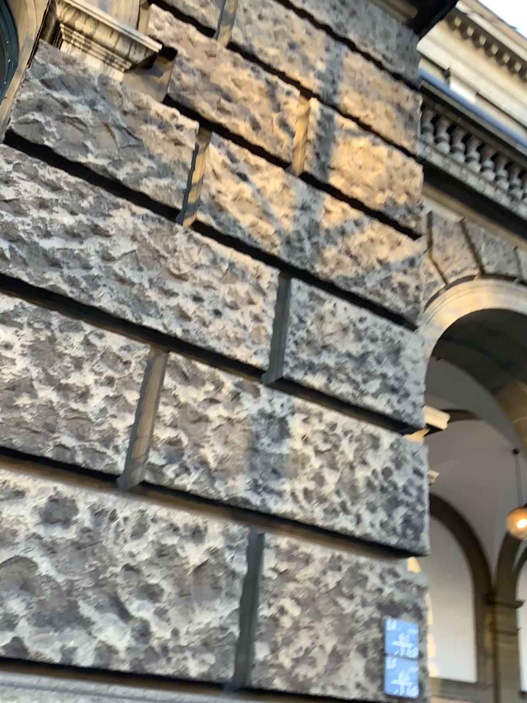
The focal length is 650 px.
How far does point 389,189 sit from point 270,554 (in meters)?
1.88

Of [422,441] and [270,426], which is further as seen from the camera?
[422,441]

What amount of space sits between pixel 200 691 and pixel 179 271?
4.37 feet

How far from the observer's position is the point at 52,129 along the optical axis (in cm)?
220

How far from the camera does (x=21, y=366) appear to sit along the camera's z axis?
6.08 ft

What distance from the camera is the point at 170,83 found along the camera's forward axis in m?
2.62

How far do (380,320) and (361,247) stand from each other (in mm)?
358

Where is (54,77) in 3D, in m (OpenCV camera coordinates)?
(-0.74, -0.97, 2.29)

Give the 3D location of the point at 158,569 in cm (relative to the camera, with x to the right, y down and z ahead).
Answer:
(-30, 63, 186)

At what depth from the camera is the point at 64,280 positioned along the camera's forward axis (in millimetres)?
2041

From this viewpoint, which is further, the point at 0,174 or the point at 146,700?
the point at 0,174

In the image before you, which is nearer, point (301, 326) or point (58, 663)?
point (58, 663)

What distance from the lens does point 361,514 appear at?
2.34 metres

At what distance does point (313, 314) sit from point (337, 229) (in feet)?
1.57

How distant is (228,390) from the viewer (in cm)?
224

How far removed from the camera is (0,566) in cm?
164

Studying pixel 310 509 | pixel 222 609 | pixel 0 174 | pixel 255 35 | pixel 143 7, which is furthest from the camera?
pixel 255 35

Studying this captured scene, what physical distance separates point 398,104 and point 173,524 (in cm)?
260

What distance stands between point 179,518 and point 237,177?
140 centimetres

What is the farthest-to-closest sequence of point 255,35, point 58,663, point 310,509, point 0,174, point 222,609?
point 255,35, point 310,509, point 0,174, point 222,609, point 58,663

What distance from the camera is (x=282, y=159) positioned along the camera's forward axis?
2.82m

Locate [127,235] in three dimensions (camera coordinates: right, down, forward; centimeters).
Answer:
(-47, -40, 223)

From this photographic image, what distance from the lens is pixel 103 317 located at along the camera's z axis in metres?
2.09
